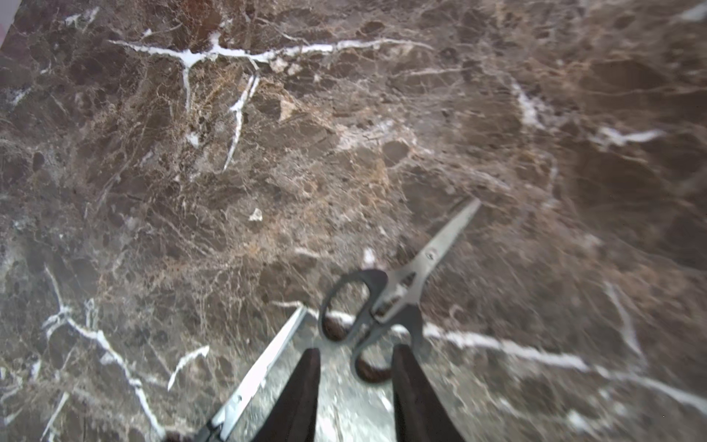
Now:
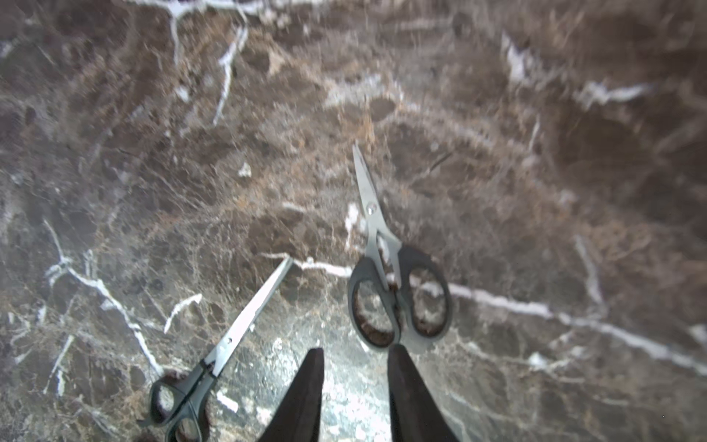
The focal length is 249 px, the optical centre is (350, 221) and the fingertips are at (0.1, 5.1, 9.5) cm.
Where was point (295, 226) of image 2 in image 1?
[309, 272]
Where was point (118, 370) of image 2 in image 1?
[115, 433]
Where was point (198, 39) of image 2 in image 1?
[210, 87]
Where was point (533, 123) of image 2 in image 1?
[549, 166]
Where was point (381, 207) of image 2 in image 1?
[398, 252]
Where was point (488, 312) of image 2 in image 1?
[519, 365]
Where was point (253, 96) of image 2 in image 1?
[264, 141]
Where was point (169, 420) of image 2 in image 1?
out of view
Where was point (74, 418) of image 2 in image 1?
out of view
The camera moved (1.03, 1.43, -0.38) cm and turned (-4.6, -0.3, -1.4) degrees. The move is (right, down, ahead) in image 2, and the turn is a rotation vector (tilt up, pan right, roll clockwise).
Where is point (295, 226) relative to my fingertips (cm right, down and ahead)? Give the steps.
Match in image 1: (309, 272)
Lens distortion: small, but non-square pixels can throw off triangulation
Depth by eye ~ 16.7 cm
Right of the camera = (x - centre x) * depth / focal length = (295 - 350) * 16.7 / 249 = -3.7 cm
Down from the camera = (y - centre y) * depth / focal length = (226 - 221) * 16.7 / 249 = 0.3 cm
From the fingertips = (right, down, depth) - fingertips = (-3.7, 0.3, 16.7) - (0.1, 5.1, 9.5) = (-3.8, -4.8, 7.2) cm
Would closing now pinch that exact spot? no
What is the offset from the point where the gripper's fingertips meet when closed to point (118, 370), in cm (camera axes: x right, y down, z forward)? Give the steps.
Match in image 1: (115, 433)
Lens distortion: small, but non-square pixels can throw off triangulation
Depth by eye ~ 19.3 cm
Right of the camera ~ -18.1 cm
Down from the camera ~ 10.9 cm
From the fingertips = (right, down, depth) - fingertips = (-18.1, 10.9, 19.3) - (0.1, 5.1, 9.5) = (-18.2, 5.8, 9.8) cm
Would closing now pinch that exact spot? no
